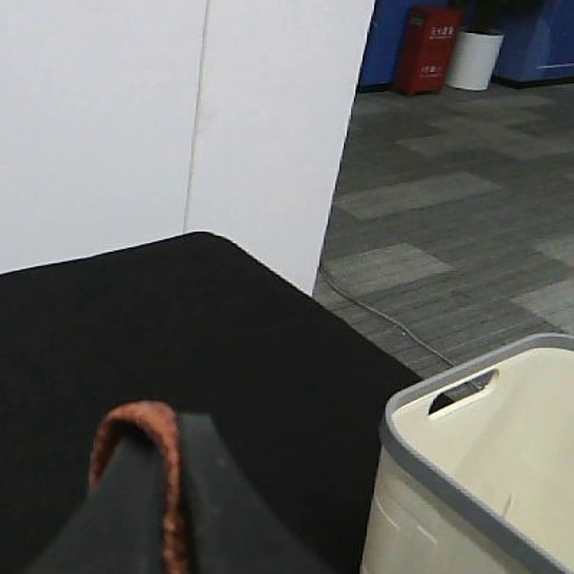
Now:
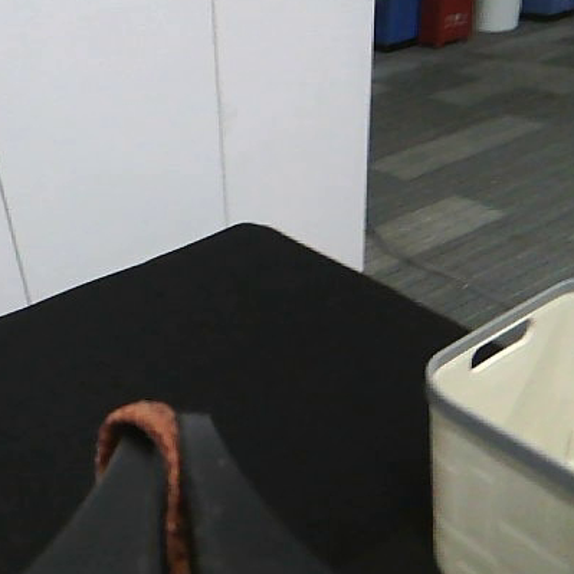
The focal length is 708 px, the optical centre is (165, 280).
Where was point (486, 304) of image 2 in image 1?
[425, 352]
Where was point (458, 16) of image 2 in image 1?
[433, 68]
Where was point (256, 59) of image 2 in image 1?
[240, 65]
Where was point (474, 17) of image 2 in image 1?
[448, 72]
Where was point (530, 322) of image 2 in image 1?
[495, 373]
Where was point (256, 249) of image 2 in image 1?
[212, 260]
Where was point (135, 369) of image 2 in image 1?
[65, 366]
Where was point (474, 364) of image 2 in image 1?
[432, 410]
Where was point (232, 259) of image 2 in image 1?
[184, 267]
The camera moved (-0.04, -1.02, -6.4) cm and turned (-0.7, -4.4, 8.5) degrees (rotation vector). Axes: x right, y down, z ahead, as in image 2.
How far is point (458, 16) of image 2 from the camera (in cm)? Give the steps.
Same point in image 1: (433, 68)
Lens distortion: small
Corrected for the turn = (433, 68) rotated by (0.7, 4.4, -8.5) degrees = (461, 9)
Shift in y = 9 − 16 = -7 px, too small to triangulate
Estimated depth ≈ 485.6 cm
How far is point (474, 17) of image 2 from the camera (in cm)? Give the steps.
Same point in image 1: (448, 72)
Lens distortion: small
Corrected for the turn = (448, 72) rotated by (0.7, 4.4, -8.5) degrees = (478, 10)
Shift in y = 10 − 17 = -7 px, too small to triangulate
Estimated depth ≈ 504.5 cm
